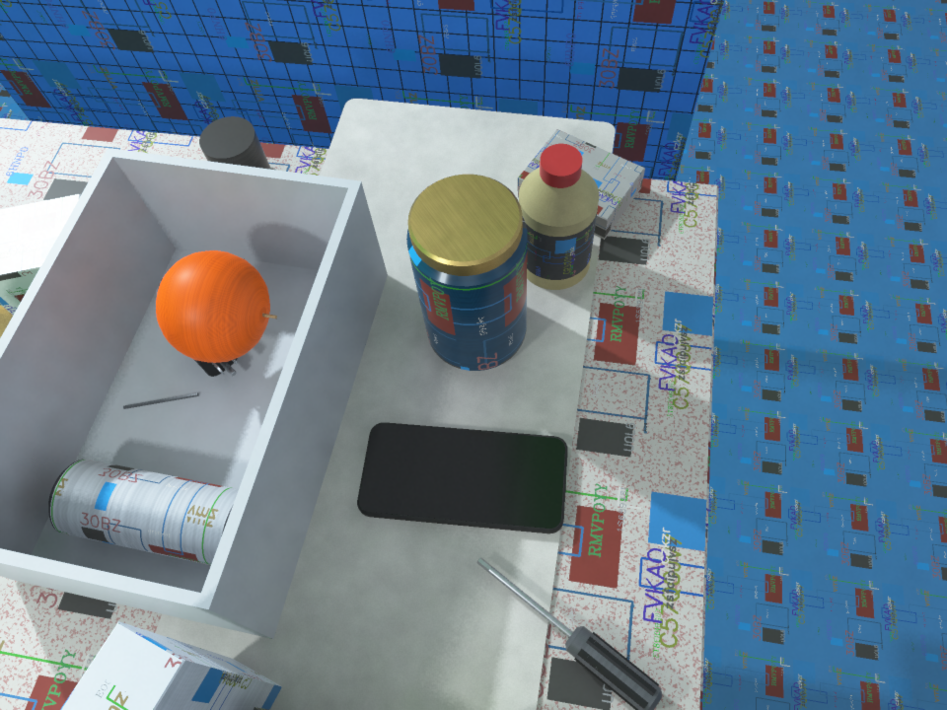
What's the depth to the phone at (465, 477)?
55.1 cm
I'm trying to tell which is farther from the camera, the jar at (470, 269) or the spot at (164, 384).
the spot at (164, 384)
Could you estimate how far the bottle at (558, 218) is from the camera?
55.2 cm
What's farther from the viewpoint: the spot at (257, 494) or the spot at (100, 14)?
the spot at (100, 14)
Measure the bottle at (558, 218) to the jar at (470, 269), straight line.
11.0 cm
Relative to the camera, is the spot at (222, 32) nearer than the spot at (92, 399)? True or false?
false
